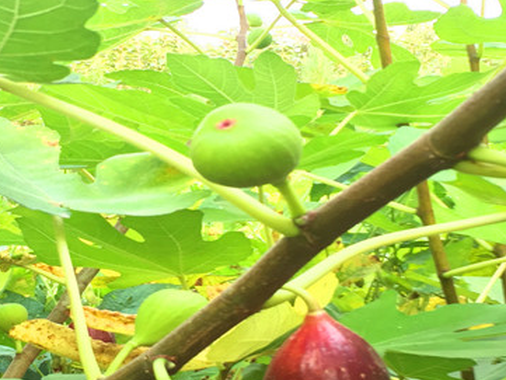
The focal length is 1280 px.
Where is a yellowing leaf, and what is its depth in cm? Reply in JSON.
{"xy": [62, 340], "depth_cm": 61.2}
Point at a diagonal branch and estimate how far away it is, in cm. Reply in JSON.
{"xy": [224, 309], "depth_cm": 46.5}
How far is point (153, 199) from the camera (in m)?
0.518
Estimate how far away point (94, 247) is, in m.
0.638
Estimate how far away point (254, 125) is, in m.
0.441
